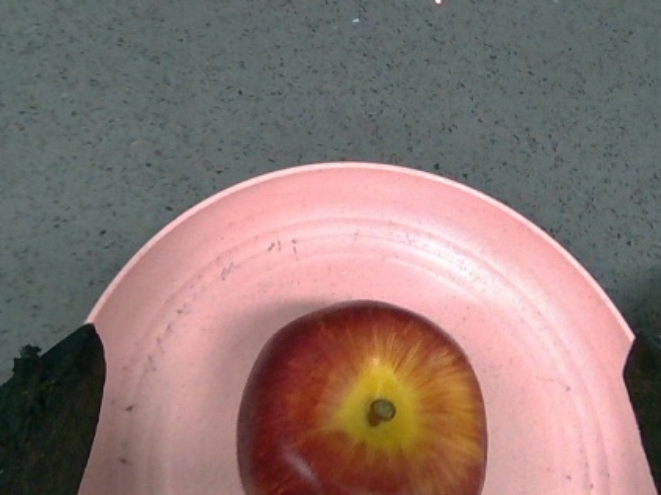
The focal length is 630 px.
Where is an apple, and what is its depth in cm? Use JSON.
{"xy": [362, 423], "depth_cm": 17.0}
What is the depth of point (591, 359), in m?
0.252
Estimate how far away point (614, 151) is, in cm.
32.4
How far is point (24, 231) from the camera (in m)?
0.259
